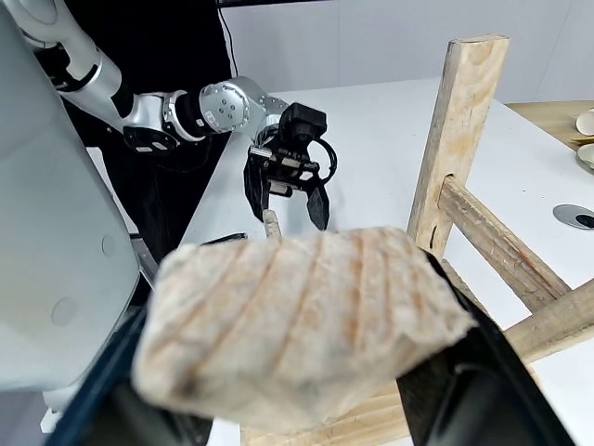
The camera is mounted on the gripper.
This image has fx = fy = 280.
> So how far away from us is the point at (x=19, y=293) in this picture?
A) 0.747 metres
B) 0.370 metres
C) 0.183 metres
C)
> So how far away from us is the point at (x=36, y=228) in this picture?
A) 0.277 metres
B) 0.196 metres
B)
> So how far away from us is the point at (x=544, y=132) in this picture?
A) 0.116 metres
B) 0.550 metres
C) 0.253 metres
B)
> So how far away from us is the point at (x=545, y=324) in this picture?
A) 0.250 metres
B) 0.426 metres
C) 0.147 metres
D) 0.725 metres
C)
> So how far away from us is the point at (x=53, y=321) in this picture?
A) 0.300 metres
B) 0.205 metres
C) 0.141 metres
B)
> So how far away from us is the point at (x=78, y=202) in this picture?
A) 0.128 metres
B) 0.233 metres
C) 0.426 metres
B)
